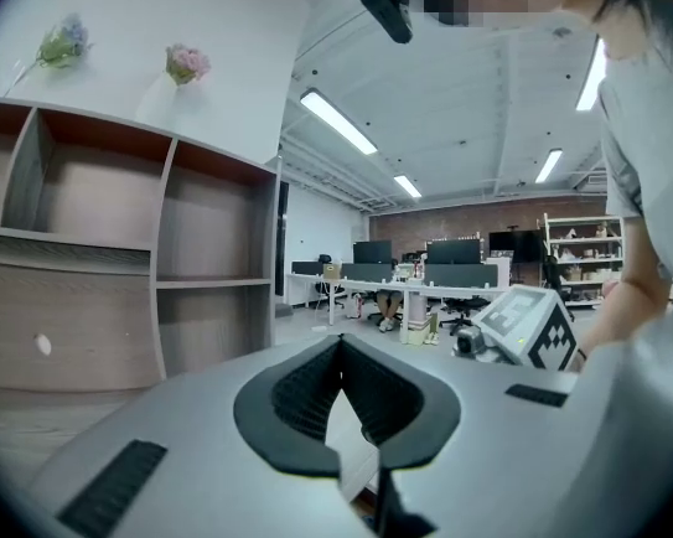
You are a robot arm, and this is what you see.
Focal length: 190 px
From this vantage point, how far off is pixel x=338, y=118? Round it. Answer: Its depth is about 59 inches.
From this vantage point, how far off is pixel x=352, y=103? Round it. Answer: Its depth is about 67 inches.
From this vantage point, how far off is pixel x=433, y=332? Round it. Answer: Its depth is about 94 inches.
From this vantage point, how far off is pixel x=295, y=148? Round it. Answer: Its depth is about 97 inches.
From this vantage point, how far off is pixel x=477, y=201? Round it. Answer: Its depth is about 144 inches.
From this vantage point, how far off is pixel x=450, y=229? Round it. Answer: Its depth is about 160 inches.
